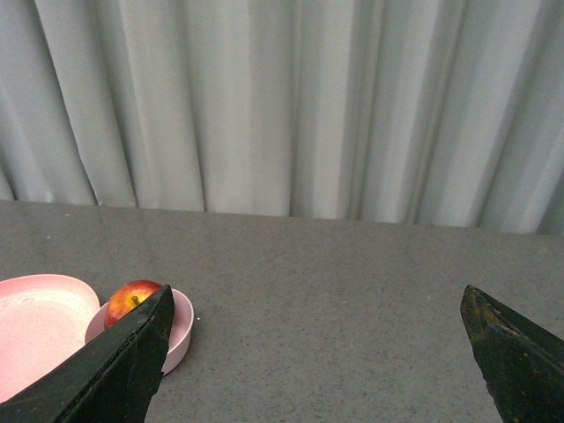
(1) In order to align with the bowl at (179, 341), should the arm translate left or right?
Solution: That's left.
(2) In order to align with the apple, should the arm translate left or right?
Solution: That's left.
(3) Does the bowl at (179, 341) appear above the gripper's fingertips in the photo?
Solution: No.
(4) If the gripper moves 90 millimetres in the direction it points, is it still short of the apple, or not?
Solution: yes
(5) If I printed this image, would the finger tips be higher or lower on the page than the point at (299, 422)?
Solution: The finger tips are higher in the image.
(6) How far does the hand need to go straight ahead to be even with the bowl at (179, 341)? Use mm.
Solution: Approx. 186 millimetres.
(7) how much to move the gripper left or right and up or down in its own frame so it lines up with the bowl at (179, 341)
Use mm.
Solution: Move 121 millimetres to the left and 241 millimetres down.
